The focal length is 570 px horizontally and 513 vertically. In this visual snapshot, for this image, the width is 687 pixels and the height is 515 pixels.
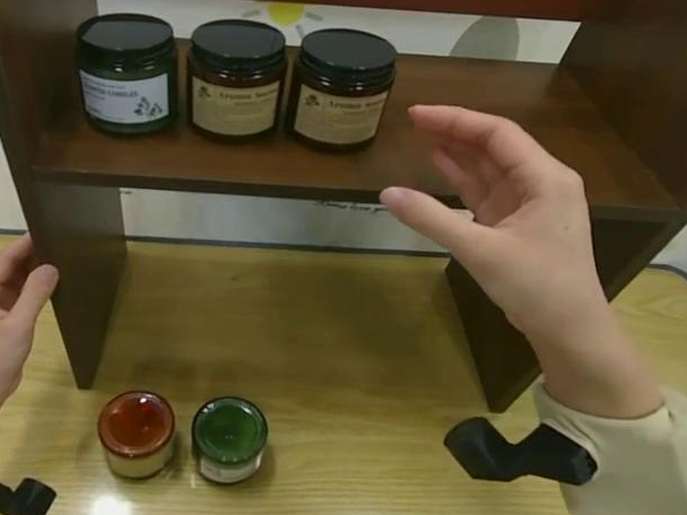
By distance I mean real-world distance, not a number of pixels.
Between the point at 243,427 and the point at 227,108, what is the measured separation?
27.9cm

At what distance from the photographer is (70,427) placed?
0.47 metres

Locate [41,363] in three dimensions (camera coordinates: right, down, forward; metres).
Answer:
(-0.287, 0.115, 0.508)

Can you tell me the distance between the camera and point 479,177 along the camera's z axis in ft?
1.04

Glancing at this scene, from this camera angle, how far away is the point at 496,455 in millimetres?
308

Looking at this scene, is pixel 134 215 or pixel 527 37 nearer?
pixel 527 37

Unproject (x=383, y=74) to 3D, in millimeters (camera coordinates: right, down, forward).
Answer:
(23, -120, 338)

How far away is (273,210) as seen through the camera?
2.109ft

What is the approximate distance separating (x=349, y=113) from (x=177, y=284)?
1.220 feet

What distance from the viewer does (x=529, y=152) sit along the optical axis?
268 millimetres

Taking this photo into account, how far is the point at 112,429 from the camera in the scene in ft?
1.40

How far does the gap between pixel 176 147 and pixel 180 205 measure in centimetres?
29.1

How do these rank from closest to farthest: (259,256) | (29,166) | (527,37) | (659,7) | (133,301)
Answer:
1. (29,166)
2. (659,7)
3. (527,37)
4. (133,301)
5. (259,256)

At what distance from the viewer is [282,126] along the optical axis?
1.226 feet

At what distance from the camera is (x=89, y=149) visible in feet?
1.05

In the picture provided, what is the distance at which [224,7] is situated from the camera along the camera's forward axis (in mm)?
466

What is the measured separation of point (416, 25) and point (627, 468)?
0.40 meters

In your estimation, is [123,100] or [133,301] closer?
[123,100]

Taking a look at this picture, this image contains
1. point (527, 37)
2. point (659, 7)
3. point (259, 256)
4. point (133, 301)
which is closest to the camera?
point (659, 7)

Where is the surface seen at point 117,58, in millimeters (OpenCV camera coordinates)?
(-129, -128, 305)

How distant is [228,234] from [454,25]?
13.00 inches

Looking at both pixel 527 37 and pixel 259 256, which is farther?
pixel 259 256

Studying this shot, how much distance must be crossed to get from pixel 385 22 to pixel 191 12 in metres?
0.17
